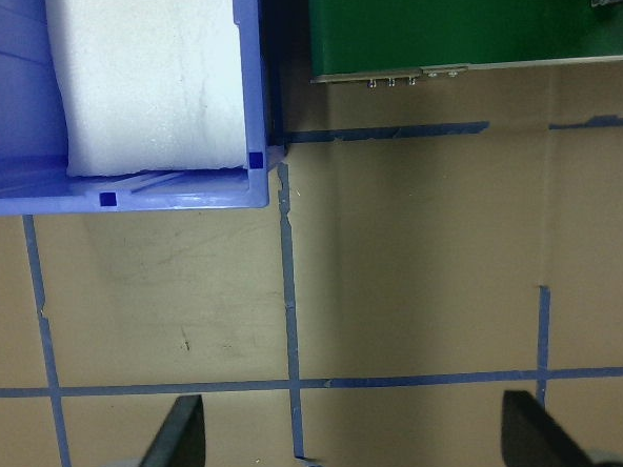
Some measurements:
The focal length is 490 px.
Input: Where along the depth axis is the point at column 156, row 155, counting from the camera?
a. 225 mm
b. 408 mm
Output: b
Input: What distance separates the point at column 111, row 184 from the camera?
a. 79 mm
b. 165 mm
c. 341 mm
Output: c
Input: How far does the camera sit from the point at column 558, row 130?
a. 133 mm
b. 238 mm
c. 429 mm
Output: c
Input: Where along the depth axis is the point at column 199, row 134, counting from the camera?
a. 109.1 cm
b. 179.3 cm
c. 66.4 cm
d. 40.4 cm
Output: d
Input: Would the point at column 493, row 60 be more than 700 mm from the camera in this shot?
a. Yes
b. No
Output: b
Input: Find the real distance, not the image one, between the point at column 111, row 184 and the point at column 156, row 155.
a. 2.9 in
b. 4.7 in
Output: a
